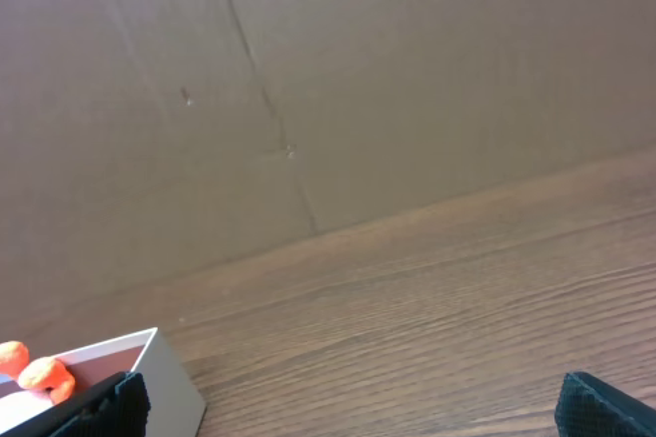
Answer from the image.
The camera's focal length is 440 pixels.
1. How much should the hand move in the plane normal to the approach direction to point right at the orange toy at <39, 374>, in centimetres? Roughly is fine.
24 centimetres left, 17 centimetres down.
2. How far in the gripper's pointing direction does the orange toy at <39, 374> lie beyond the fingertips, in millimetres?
190 millimetres.
